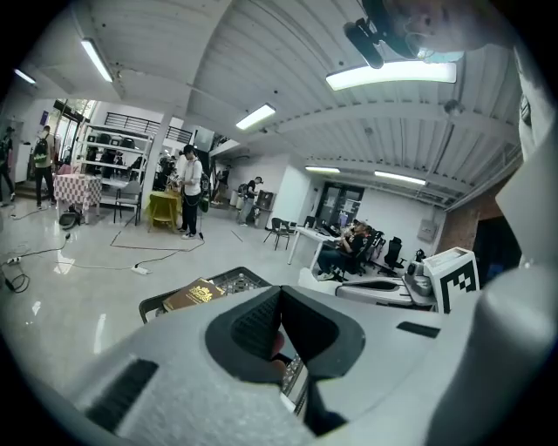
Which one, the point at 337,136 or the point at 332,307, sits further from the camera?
the point at 337,136

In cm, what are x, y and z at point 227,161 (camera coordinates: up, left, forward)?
(292.8, 247.6, 580.9)

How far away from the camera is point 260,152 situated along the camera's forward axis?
15.575 feet

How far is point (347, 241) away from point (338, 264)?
423 millimetres

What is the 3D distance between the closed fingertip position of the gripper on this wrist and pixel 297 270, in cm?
241.7

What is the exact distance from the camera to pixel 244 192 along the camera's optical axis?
3.927 m

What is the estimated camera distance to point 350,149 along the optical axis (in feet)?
9.281

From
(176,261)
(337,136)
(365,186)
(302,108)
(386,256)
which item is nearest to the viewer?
(176,261)

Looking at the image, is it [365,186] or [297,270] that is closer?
[297,270]

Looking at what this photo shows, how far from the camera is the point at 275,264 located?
2.351m

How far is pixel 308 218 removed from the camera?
2489mm

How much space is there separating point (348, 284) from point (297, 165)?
4.727 metres

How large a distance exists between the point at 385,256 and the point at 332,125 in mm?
3696

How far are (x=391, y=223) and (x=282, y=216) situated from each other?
3.642m

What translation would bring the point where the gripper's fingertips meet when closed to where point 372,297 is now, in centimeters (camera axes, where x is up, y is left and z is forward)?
(-4.3, -11.1, 2.3)

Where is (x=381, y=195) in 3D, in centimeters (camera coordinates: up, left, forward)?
(89.6, -346.1, 374.3)

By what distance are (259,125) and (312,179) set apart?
267.3 cm

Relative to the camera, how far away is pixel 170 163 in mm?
3159

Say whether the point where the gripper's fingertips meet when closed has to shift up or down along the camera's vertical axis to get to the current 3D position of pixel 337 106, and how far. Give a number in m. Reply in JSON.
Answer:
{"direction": "up", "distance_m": 1.951}

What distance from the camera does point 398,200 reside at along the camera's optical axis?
11.076 ft

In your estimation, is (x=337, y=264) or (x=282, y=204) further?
(x=282, y=204)

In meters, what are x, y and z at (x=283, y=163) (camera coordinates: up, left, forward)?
(1.996, -0.179, 4.246)

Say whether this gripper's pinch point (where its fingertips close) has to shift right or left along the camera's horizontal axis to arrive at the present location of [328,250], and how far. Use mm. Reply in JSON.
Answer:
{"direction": "right", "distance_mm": 860}

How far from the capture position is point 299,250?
342.0 centimetres

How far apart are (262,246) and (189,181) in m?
1.964

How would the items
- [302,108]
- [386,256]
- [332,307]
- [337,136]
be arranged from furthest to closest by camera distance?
[386,256]
[337,136]
[302,108]
[332,307]

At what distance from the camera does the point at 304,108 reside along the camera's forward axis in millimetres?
1954
